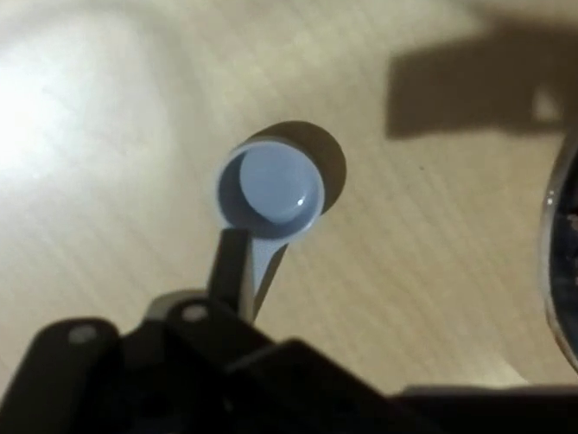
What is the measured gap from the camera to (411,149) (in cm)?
25.1

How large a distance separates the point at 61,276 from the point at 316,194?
0.380 ft

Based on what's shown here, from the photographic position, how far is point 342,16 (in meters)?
0.234

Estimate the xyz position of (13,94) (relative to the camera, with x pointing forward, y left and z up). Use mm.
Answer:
(247, 106, 47)

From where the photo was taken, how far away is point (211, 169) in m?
0.255

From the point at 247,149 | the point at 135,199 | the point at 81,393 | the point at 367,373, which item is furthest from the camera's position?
the point at 367,373

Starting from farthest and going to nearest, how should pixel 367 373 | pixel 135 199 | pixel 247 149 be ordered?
1. pixel 367 373
2. pixel 135 199
3. pixel 247 149

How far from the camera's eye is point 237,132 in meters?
0.250

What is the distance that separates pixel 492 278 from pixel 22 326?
204mm

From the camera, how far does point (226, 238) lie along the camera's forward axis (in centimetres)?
15.0

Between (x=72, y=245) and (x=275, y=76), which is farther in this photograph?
(x=72, y=245)

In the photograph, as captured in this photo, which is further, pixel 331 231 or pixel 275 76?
pixel 331 231

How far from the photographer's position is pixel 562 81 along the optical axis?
24.1 centimetres

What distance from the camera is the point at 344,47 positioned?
0.780 feet

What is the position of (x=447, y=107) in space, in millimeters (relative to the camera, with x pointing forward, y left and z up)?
(245, -62, 43)

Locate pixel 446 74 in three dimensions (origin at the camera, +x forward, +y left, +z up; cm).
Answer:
(24.1, -6.1, 5.5)

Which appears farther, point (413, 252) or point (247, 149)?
point (413, 252)

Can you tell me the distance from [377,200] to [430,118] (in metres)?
0.039

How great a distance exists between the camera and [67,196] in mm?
261

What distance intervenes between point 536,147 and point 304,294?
0.113 metres

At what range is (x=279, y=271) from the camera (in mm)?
270

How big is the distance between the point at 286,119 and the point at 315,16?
4.1 cm
